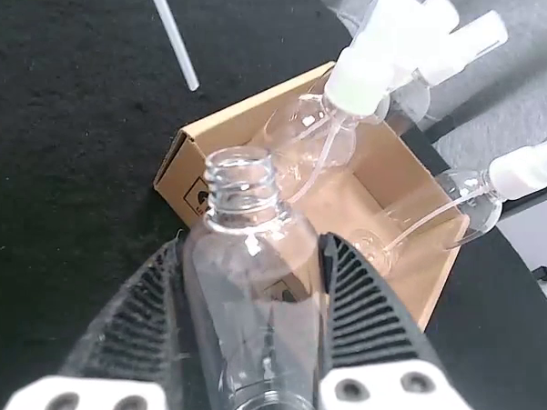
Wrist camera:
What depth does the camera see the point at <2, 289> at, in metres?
It's 0.17m away.

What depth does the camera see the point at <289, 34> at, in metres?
It's 0.39m away.

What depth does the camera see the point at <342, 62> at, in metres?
It's 0.16m away.

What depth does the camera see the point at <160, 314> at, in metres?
It's 0.10m away.

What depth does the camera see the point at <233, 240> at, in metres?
It's 0.12m away.

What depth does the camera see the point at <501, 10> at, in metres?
It's 0.48m away.

